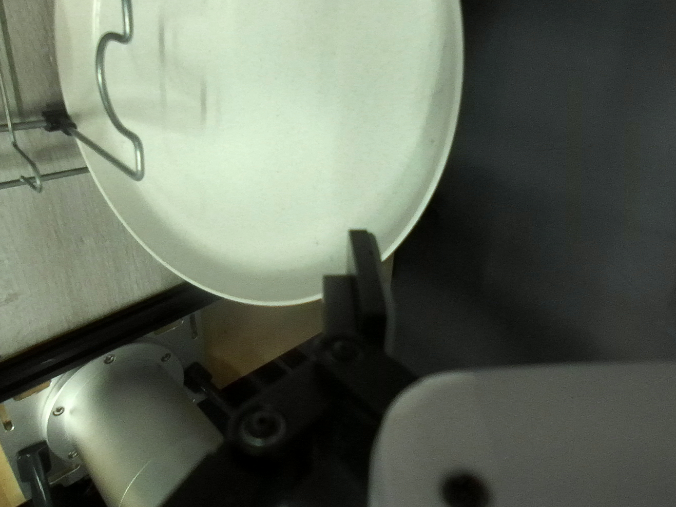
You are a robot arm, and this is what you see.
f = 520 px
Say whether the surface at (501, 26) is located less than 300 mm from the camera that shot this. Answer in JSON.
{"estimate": false}

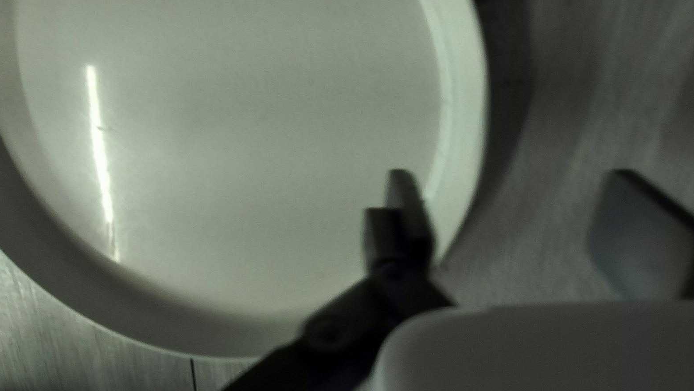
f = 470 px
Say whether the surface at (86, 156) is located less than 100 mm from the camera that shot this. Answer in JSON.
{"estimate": false}

